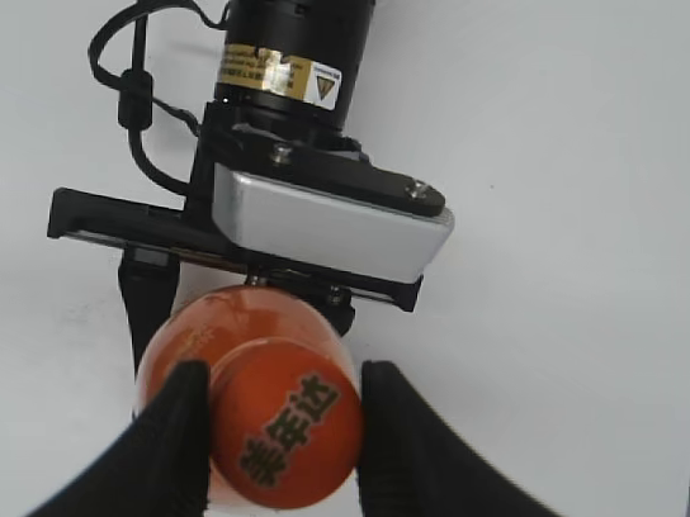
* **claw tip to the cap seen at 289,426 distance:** 1.3 centimetres
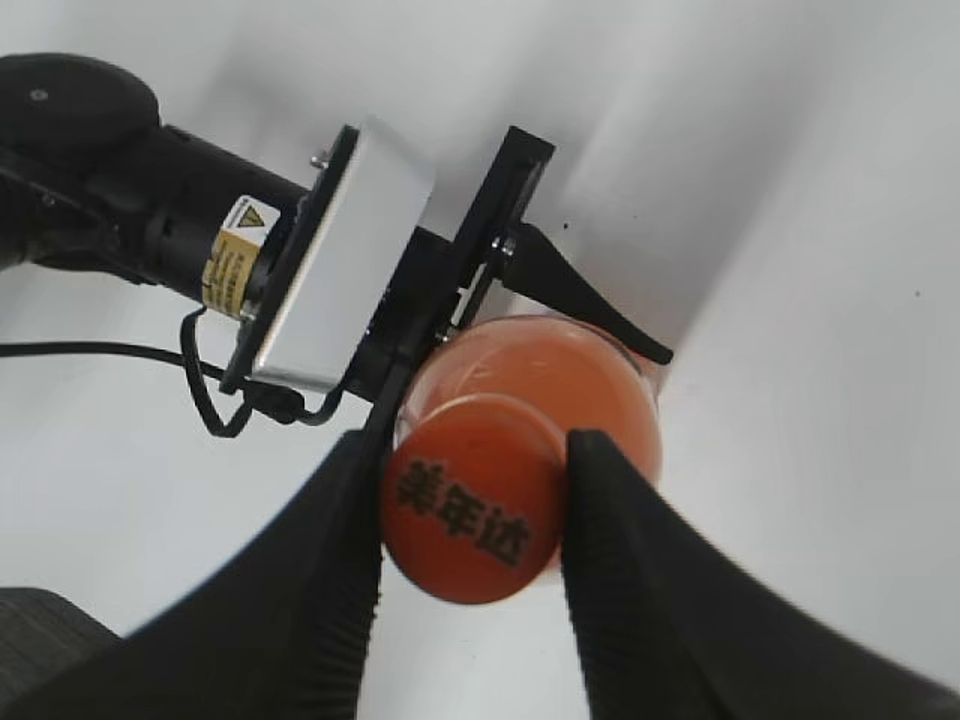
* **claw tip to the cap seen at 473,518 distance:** 1.2 centimetres
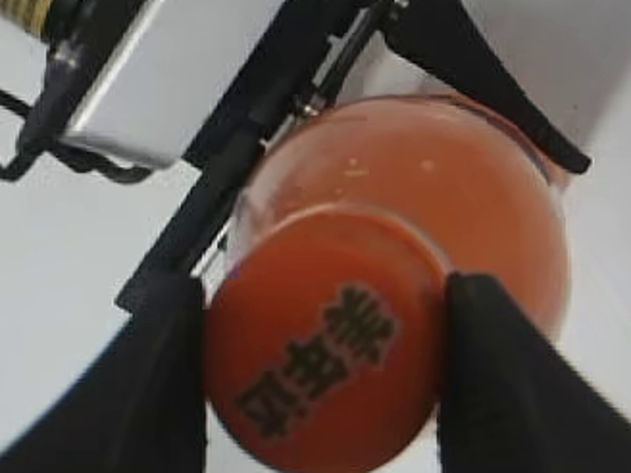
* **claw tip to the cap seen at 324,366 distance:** 0.8 centimetres
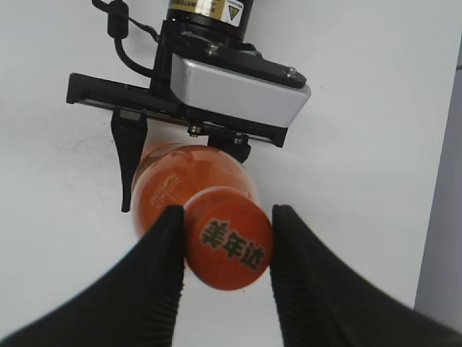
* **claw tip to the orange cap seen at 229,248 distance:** 1.3 centimetres
